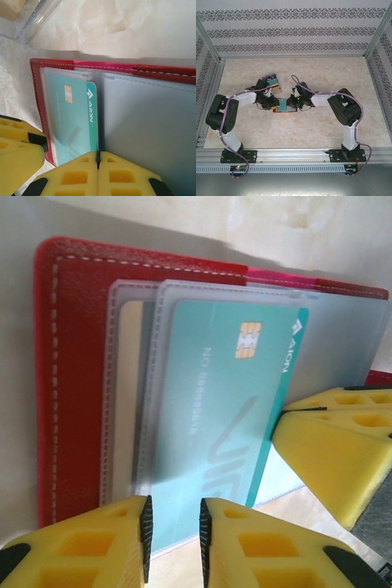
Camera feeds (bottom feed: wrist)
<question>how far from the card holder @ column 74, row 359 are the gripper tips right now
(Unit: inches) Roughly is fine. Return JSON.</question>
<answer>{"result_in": 2}</answer>
